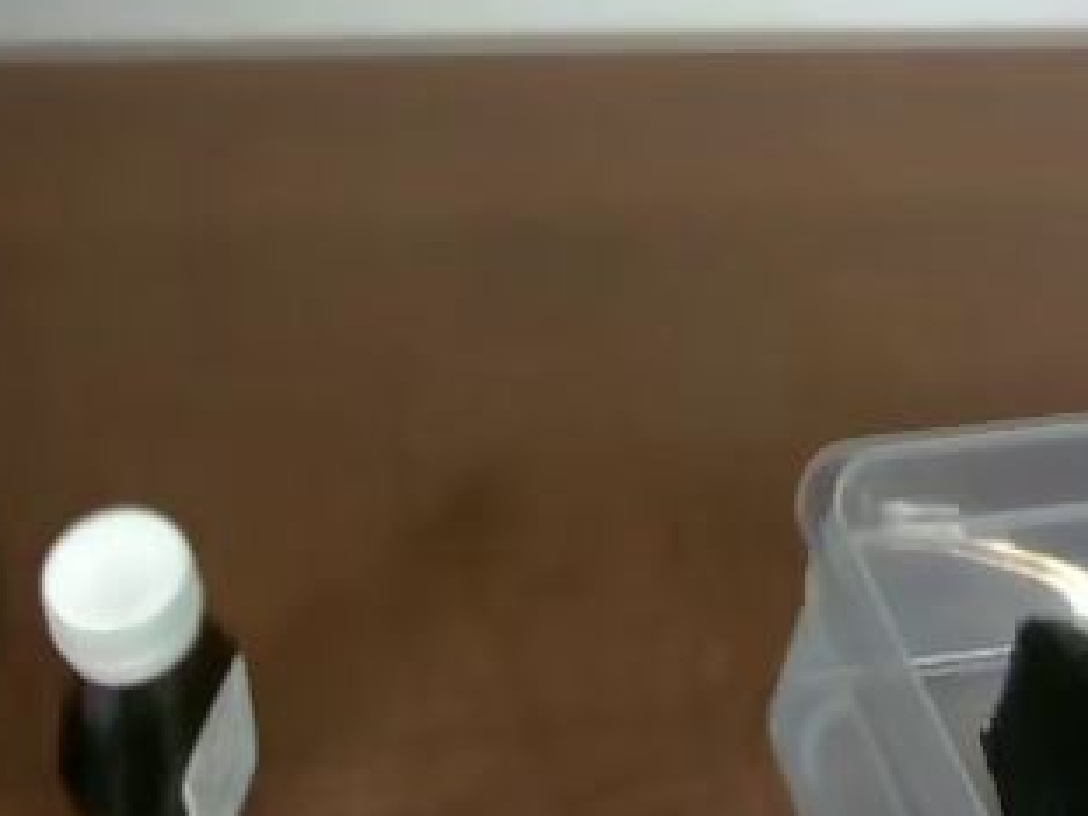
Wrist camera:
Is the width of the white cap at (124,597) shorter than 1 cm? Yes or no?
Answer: No
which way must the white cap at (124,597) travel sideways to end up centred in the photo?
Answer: Right
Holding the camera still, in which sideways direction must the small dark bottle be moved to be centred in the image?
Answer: Right
